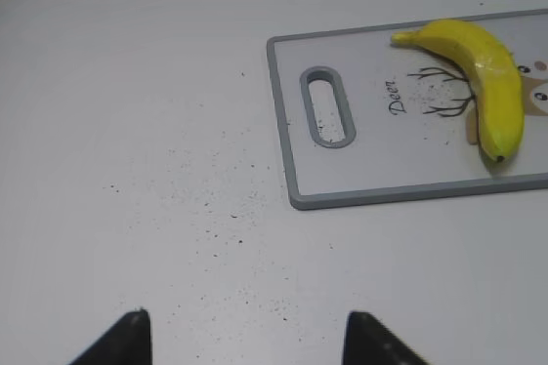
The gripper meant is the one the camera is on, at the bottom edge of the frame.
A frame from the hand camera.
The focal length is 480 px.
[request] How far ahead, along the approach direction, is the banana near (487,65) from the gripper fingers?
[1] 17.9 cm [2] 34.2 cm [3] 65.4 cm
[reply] [2] 34.2 cm
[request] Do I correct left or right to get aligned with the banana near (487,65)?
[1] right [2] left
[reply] [1] right
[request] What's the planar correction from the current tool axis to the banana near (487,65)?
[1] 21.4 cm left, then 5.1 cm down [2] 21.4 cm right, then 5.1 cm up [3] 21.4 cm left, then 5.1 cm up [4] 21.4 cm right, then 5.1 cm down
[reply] [2] 21.4 cm right, then 5.1 cm up
